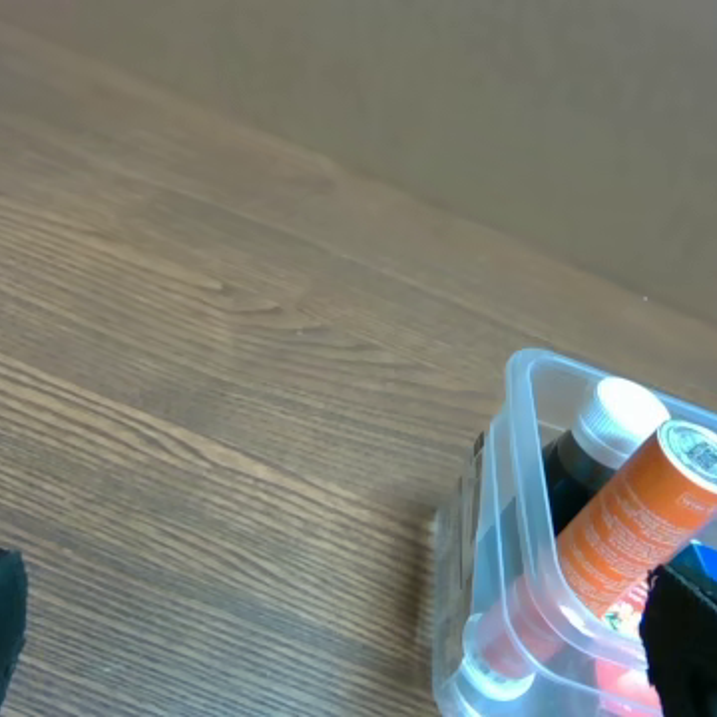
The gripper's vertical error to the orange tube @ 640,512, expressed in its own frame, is 4.7cm down.
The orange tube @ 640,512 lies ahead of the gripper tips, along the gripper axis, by 7.5cm.
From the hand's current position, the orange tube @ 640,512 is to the right.
